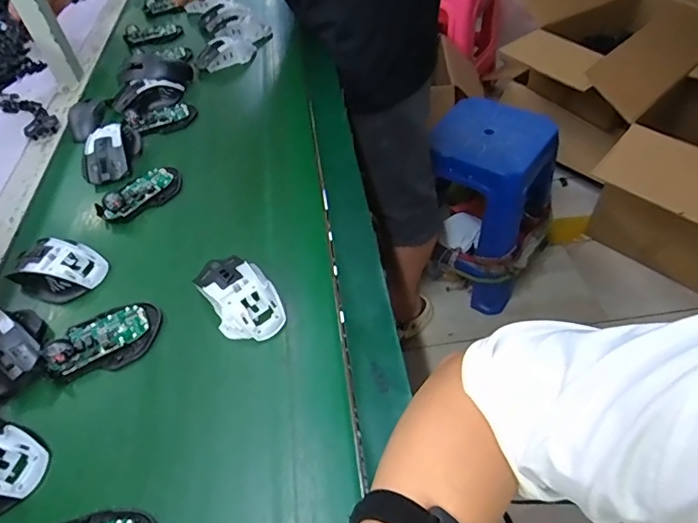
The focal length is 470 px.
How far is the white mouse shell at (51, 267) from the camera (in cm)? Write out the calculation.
Opposite edges: (27, 250), (90, 291)
Real size: about 8.5 cm
Size in pixels = sqrt((90 - 27)^2 + (291 - 250)^2) = 75 px
Depth = focal length * real size / size in pixels = 470 * 8.5 / 75 = 53.3 cm
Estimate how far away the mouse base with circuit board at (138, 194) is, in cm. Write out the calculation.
Opposite edges: (98, 216), (180, 174)
Real size: about 12.2 cm
Size in pixels = sqrt((180 - 98)^2 + (216 - 174)^2) = 92 px
Depth = focal length * real size / size in pixels = 470 * 12.2 / 92 = 62.3 cm
